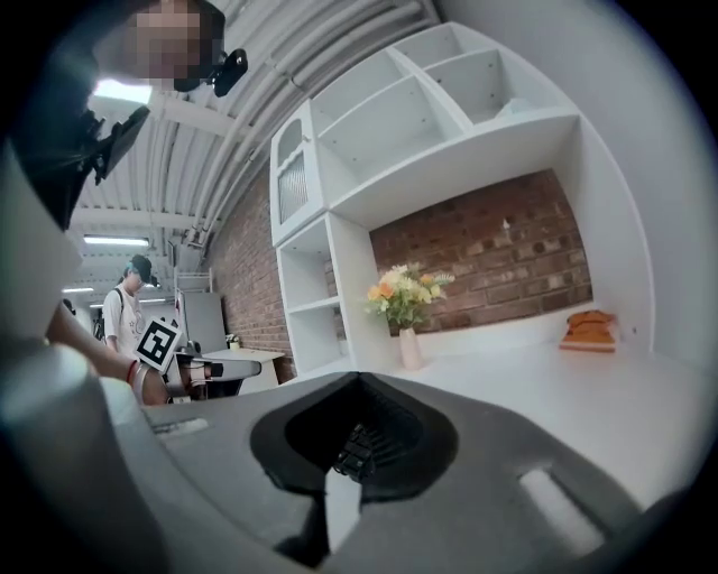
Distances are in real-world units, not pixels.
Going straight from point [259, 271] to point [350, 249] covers 45.3 inches.
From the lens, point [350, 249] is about 19.9 inches away.
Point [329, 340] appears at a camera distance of 28.0 inches.
